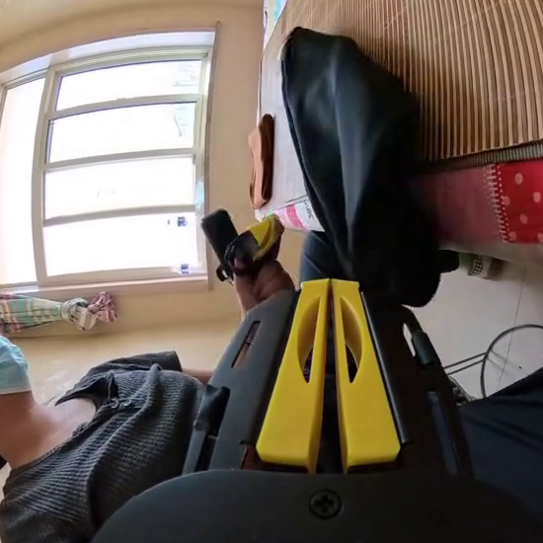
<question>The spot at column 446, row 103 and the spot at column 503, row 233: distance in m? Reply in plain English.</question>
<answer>Straight-line distance, the spot at column 446, row 103 to the spot at column 503, row 233: 0.13 m.</answer>
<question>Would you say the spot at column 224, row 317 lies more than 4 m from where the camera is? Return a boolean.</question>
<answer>false</answer>
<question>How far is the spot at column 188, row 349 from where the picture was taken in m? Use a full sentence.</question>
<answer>From where the picture was taken, the spot at column 188, row 349 is about 1.61 m away.</answer>
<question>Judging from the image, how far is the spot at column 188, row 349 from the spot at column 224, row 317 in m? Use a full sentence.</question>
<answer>Between the spot at column 188, row 349 and the spot at column 224, row 317, the distance is 0.41 m.</answer>
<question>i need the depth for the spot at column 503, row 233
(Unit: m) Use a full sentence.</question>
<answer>The spot at column 503, row 233 has a depth from the camera of 0.17 m.</answer>
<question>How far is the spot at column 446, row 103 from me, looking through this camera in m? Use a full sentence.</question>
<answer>The depth of the spot at column 446, row 103 is 0.19 m.</answer>
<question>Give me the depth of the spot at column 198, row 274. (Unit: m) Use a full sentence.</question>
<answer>The range from the camera to the spot at column 198, row 274 is 1.89 m.</answer>
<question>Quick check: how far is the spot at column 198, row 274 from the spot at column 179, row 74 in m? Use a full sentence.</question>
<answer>A straight line from the spot at column 198, row 274 to the spot at column 179, row 74 would be 1.51 m long.</answer>
